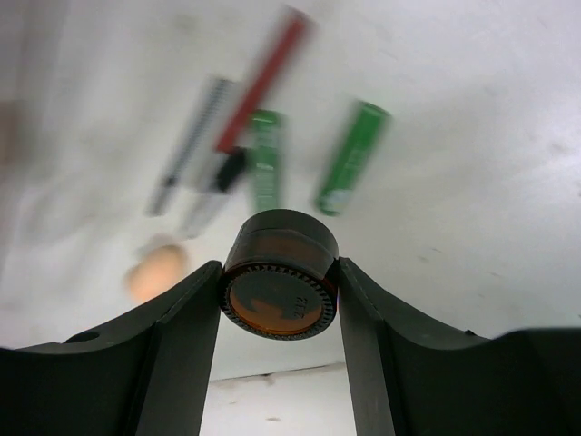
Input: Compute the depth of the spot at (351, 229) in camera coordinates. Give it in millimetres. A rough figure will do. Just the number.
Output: 237
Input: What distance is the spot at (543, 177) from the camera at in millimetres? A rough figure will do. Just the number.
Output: 184
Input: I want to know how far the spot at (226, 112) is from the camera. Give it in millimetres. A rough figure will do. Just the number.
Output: 230
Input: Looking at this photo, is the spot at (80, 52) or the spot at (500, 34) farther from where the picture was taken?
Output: spot at (80, 52)
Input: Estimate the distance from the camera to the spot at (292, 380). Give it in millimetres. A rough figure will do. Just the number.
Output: 325
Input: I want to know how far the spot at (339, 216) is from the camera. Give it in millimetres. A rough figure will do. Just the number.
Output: 236
